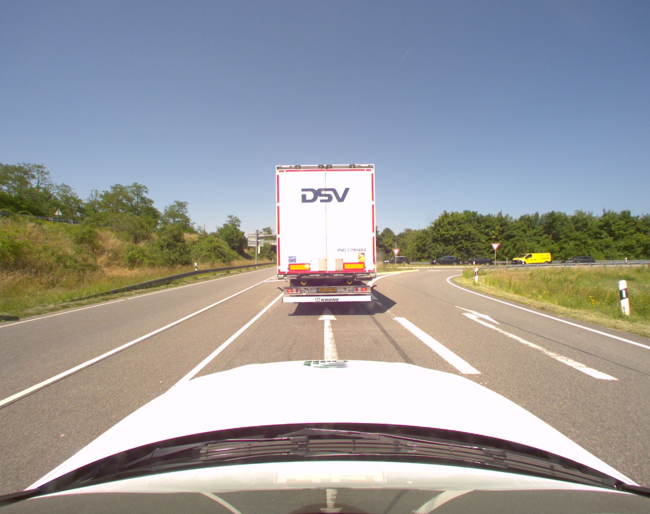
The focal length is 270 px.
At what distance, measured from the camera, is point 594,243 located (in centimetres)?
5041

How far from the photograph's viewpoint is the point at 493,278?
18.5 meters

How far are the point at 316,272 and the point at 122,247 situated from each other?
21715 millimetres

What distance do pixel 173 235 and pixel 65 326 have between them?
30.2 metres

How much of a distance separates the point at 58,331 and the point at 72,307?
3909 millimetres

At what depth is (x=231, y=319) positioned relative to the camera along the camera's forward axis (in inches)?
274

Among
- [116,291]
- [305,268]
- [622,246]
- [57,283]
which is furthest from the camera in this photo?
[622,246]

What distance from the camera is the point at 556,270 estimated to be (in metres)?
29.9

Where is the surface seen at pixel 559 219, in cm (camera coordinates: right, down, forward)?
(4518, -707, 5302)

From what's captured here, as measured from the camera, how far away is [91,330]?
19.9ft

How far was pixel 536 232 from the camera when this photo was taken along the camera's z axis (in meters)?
53.4

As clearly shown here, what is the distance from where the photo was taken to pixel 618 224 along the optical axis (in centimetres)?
5046

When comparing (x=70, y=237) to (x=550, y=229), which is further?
(x=550, y=229)

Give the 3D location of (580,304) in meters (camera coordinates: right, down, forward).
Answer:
(8.82, 1.62, 9.50)

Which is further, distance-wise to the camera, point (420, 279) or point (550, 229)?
point (550, 229)

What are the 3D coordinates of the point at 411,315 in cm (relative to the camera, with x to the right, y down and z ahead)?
(226, 151, 713)

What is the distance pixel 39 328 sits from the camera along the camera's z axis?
6365 mm

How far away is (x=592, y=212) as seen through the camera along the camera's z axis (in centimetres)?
5949

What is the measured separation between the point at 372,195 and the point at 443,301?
15.7 feet

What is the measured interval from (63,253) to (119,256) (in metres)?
6.41

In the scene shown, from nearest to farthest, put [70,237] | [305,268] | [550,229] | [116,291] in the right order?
1. [305,268]
2. [116,291]
3. [70,237]
4. [550,229]

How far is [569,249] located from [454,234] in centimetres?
1994

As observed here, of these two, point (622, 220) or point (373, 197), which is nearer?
point (373, 197)
